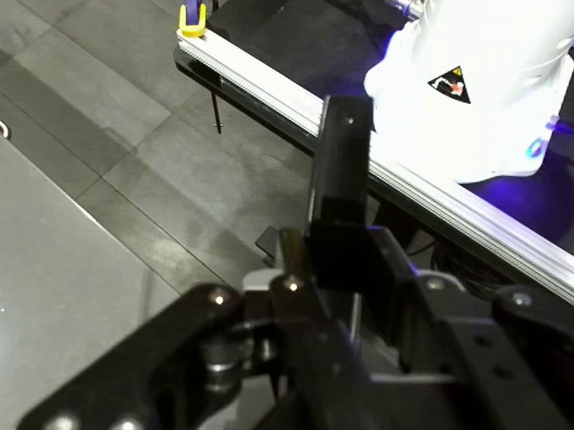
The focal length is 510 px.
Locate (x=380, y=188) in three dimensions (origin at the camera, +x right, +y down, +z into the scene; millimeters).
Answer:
(91, -26, 517)

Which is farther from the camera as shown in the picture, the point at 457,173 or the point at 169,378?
the point at 457,173

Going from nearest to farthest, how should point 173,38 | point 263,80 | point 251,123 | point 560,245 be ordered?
point 560,245 → point 263,80 → point 251,123 → point 173,38

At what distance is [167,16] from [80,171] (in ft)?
2.221

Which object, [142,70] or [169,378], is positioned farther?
[142,70]

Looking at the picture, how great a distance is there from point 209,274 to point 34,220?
97.7 cm

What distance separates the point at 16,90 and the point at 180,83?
549 millimetres

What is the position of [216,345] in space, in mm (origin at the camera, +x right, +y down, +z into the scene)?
(-16, 29, 113)

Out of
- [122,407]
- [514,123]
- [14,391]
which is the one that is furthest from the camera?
[514,123]

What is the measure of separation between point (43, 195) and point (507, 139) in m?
0.399

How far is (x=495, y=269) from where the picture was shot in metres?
0.488

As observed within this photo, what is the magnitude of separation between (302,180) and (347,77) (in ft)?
3.083

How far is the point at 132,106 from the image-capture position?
1.617 metres

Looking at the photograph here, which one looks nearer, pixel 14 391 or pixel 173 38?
pixel 14 391

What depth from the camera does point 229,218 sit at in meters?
1.441

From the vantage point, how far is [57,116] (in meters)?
1.595

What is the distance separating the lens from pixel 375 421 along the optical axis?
0.076 meters

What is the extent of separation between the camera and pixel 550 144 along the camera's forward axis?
20.80 inches

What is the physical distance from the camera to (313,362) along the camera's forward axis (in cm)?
9.2

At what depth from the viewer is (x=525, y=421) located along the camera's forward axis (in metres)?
0.079

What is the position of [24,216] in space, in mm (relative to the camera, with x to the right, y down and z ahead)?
(-213, 1, 401)

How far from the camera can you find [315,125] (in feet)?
1.688

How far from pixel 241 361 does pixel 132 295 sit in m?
0.278
